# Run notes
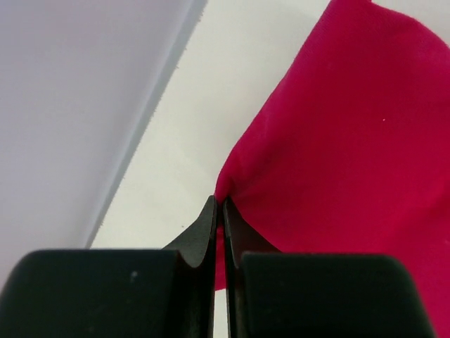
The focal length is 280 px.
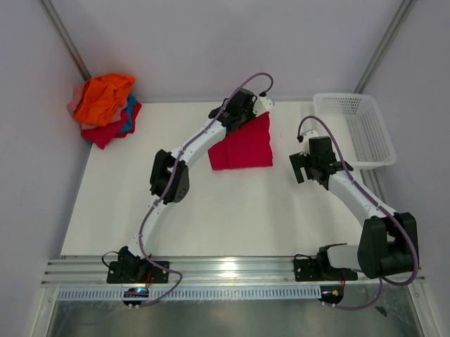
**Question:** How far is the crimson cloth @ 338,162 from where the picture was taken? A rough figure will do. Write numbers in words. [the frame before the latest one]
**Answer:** Nineteen centimetres

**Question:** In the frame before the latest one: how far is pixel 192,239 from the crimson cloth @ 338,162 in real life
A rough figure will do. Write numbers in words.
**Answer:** Thirteen centimetres

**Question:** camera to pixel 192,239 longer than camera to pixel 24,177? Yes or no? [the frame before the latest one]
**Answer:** No

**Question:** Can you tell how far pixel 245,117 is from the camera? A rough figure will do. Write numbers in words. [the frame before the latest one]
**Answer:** Twenty-seven centimetres

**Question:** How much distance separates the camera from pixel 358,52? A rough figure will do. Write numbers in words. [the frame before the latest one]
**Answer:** Seventeen centimetres

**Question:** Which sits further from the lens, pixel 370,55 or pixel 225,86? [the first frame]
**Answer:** Pixel 225,86

